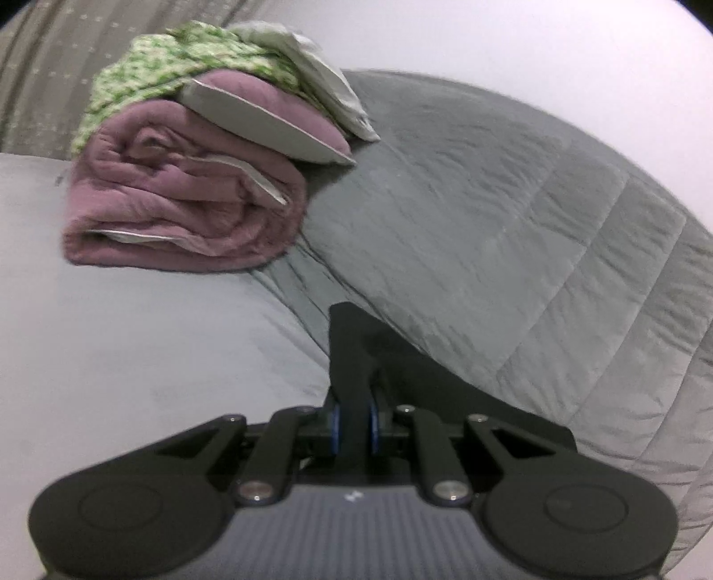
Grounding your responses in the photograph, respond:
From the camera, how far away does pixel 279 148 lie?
0.611m

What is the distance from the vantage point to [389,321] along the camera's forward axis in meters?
0.595

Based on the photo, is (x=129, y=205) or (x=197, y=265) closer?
(x=129, y=205)

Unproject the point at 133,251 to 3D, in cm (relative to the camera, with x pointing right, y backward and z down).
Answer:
(-39.4, -49.4, -11.1)

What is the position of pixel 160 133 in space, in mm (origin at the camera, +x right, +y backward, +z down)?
(-337, -445, -314)

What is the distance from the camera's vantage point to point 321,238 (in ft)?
2.330

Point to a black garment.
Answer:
(357, 352)

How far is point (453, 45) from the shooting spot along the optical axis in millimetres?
698

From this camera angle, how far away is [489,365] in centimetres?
48.8

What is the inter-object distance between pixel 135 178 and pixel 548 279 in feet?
2.375

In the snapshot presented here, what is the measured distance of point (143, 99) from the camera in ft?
1.339

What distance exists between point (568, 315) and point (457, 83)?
62.3 centimetres

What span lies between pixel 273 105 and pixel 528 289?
1.801 feet

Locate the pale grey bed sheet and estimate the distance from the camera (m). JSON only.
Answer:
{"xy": [112, 335], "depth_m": 0.361}

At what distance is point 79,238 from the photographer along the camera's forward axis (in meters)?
0.410

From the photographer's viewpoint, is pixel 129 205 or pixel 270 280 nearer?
pixel 129 205

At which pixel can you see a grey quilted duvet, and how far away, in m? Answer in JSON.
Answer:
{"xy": [513, 232], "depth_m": 0.530}

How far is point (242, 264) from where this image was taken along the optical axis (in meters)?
0.693

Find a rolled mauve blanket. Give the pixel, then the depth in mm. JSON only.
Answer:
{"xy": [187, 209], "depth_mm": 550}

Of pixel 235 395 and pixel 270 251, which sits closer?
pixel 235 395
